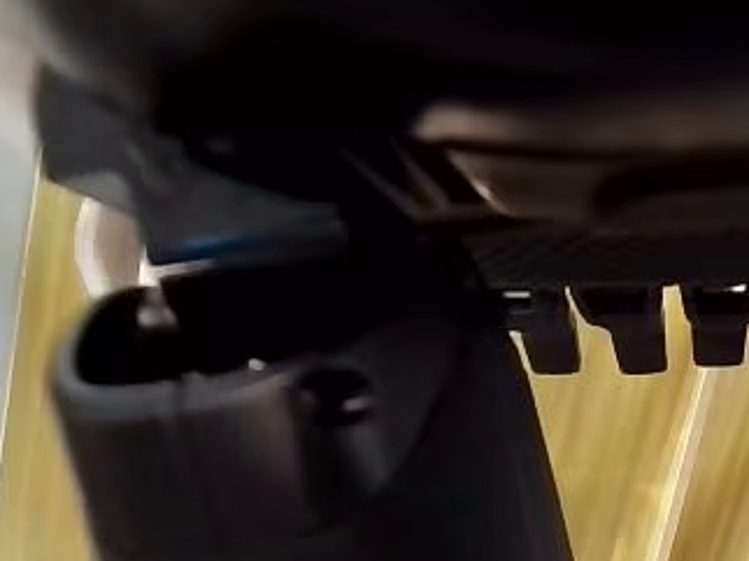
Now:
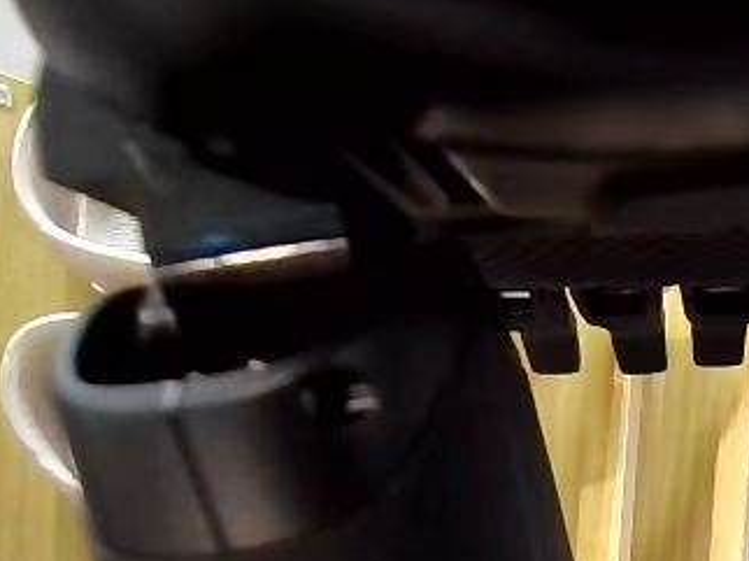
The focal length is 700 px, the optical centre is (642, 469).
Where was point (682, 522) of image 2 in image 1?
[733, 484]
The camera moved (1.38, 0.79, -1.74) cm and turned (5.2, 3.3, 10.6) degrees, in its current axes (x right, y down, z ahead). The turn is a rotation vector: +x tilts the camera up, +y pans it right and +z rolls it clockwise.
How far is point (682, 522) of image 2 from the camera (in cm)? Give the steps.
Match in image 1: (733, 484)
Lens distortion: small
Corrected for the turn = (733, 484) rotated by (-5.2, -3.3, -10.6) degrees = (700, 534)
Shift in x = 700 − 682 = 18 px
Pixels from centre = 700 − 642 = 58 px
Depth = (focal length × move right − pixels from centre × move ahead) ÷ shift = (700 × 1.38 − 58 × (-1.74)) ÷ 18 = (966 − (-100.92)) ÷ 18 = 1066.92 ÷ 18 = 59.3 cm
